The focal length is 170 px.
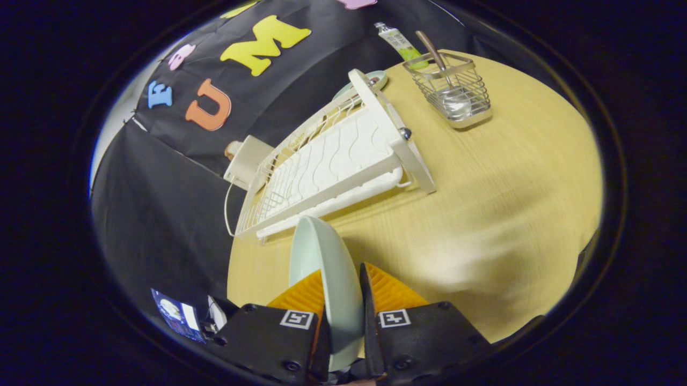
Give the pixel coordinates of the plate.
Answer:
[324, 279]

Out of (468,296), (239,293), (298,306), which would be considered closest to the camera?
(298,306)

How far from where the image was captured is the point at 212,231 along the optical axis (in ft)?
2.607

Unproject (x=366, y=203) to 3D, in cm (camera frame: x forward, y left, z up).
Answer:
(24.9, -2.6, -1.1)

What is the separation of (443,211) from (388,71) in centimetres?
62.3

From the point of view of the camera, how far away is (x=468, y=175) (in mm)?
164

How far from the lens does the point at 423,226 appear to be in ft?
0.584

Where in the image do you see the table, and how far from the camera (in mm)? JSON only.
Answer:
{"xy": [483, 214], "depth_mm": 136}

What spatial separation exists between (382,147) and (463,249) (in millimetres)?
210

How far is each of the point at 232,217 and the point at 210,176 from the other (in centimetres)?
33.7

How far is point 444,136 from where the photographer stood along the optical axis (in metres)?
0.208

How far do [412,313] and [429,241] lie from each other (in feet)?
0.388

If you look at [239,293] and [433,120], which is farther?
[239,293]

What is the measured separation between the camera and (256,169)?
0.550m

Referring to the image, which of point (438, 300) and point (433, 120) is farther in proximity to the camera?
point (433, 120)

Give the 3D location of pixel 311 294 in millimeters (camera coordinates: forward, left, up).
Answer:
(92, 24, -71)

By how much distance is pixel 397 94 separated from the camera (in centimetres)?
33.8

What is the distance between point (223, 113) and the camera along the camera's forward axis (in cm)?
59.2

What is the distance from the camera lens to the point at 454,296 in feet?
0.379
